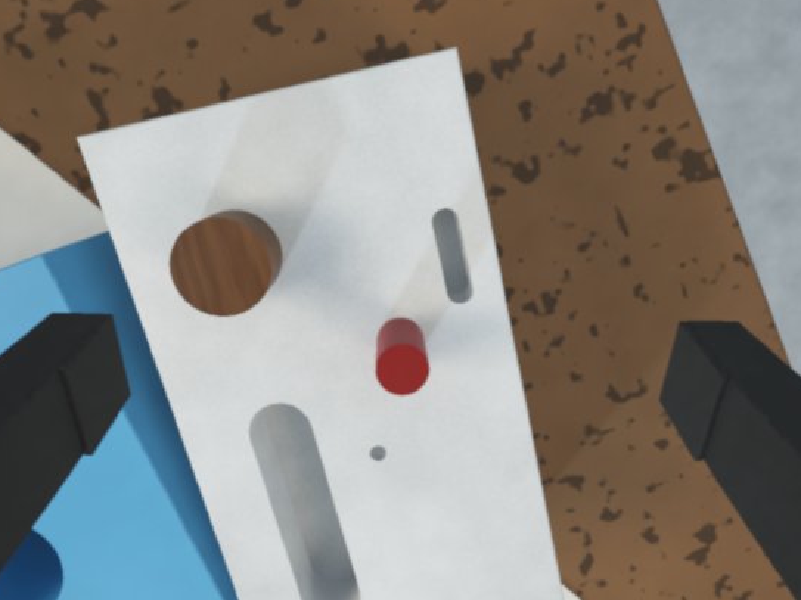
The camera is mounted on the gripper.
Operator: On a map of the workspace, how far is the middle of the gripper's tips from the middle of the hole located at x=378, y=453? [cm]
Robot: 5
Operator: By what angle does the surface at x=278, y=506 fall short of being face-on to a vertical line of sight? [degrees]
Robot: 88
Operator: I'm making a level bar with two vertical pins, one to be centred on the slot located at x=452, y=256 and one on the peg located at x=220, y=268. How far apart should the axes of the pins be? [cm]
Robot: 6
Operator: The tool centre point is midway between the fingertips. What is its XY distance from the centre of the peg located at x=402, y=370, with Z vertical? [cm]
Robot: 2
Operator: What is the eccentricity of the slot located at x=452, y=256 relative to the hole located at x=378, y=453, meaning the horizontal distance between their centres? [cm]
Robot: 6
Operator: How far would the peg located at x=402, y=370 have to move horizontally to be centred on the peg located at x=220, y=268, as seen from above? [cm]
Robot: 5
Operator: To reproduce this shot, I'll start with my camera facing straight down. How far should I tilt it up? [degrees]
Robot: 15
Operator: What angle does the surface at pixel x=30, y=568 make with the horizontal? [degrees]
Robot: 90
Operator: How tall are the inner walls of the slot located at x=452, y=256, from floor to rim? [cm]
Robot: 1
